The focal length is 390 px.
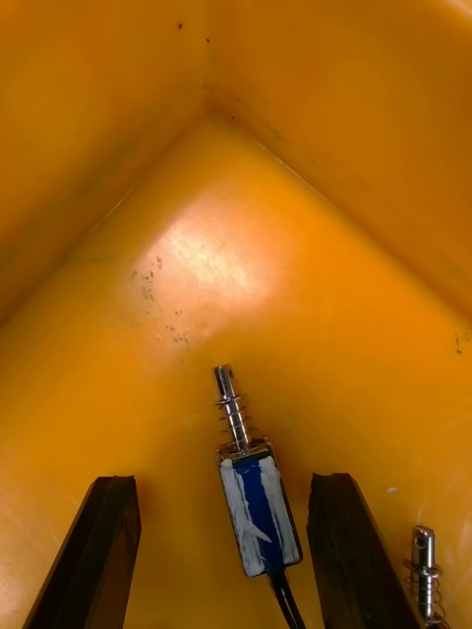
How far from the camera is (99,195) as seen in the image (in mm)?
115

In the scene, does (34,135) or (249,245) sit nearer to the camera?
(34,135)

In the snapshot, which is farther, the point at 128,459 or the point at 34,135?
the point at 128,459

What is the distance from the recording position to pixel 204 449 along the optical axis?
11.4cm

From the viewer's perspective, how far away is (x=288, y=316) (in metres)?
0.119

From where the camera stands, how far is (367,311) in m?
0.119

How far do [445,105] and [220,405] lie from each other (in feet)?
0.289

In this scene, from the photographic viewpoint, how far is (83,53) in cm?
7.6

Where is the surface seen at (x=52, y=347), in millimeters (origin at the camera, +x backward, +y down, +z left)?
(-117, 13, 53)

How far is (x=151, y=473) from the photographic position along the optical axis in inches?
4.44

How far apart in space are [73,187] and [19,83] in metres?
0.034

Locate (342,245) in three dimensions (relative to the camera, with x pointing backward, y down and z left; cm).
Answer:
(-12.2, -1.9, -3.7)

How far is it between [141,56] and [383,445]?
122mm

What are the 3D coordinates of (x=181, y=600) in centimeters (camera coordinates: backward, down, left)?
(-10.8, 8.4, 1.3)

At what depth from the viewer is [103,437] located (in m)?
0.114

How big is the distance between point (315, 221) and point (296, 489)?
82mm

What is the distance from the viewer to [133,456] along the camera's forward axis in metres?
0.113

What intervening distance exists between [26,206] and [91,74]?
0.114 feet

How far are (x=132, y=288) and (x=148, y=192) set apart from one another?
0.032 m

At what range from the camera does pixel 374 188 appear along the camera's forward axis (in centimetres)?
10.4

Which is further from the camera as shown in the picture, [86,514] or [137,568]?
[137,568]
